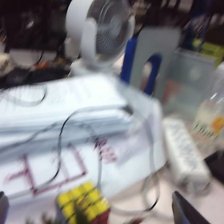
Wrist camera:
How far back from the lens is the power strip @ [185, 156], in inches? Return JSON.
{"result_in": 16.7}
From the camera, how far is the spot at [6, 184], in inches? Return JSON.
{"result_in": 13.7}
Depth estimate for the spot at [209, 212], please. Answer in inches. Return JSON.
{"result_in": 14.7}
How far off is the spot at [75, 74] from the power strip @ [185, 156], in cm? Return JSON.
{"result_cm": 49.3}
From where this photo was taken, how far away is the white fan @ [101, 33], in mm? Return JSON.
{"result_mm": 695}
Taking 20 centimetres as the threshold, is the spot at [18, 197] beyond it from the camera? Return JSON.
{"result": true}
